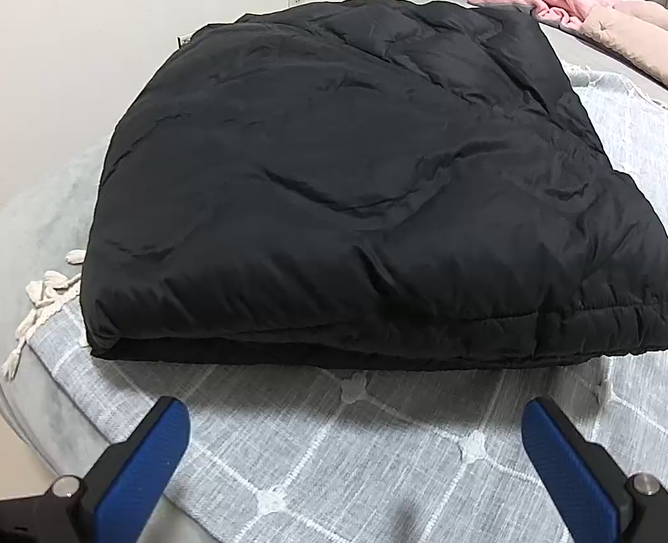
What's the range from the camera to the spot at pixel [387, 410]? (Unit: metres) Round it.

Close to 0.18 m.

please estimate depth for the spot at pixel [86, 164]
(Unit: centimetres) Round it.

That's 28 cm.

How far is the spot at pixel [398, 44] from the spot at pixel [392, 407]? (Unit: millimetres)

Approximately 200 mm.

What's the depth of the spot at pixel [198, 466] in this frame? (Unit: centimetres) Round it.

Depth: 16 cm.

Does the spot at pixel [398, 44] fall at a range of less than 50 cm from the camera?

yes

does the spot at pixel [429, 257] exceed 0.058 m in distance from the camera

yes

